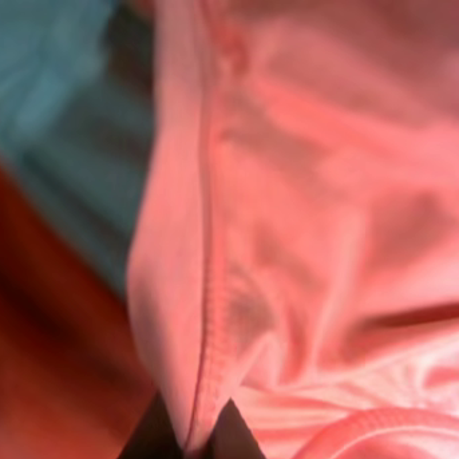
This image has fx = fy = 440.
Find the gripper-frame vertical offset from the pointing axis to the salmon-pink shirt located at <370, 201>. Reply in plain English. On the wrist cam picture, the salmon-pink shirt located at <370, 201> is away from where the fingers aim, vertically, by 6 millimetres up.
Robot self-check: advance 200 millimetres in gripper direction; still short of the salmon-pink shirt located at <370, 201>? no
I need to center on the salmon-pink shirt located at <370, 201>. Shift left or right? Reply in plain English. Relative to my fingers, the salmon-pink shirt located at <370, 201> is on my right.
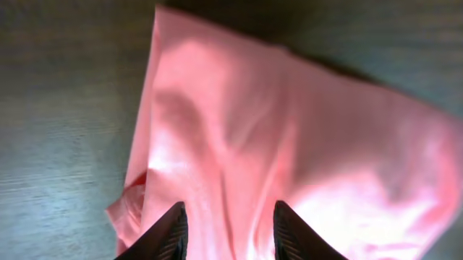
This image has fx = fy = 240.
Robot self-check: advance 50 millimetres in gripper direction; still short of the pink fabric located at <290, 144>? yes
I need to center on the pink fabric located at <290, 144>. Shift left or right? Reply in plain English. Relative to my fingers, the pink fabric located at <290, 144> is on my right.
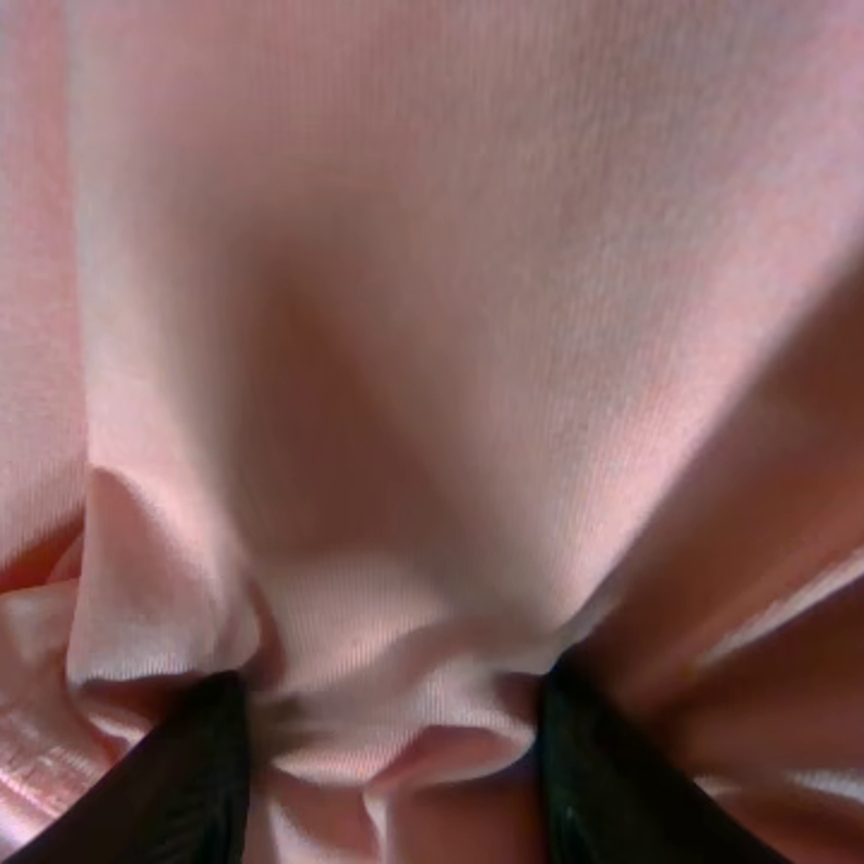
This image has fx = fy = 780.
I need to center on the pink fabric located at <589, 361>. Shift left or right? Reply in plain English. Relative to my fingers, the pink fabric located at <589, 361> is on my right.
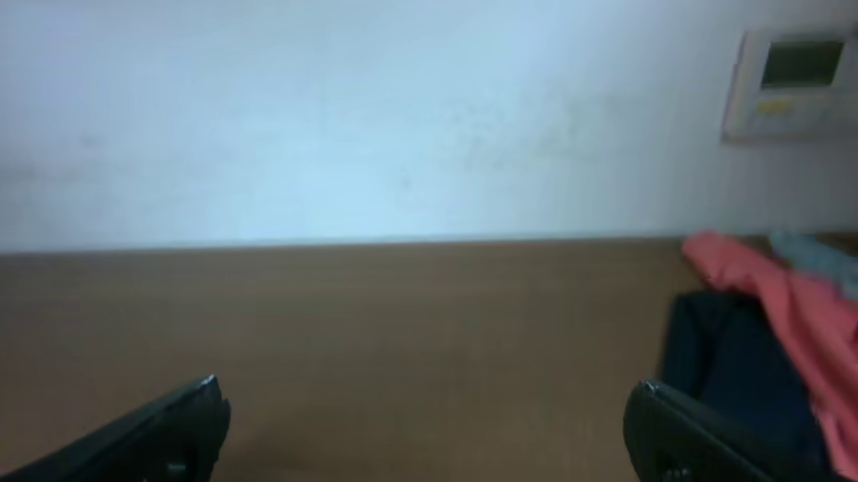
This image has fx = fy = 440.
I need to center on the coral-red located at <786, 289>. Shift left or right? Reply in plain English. Relative to my fingers, the coral-red located at <786, 289> is on my right.
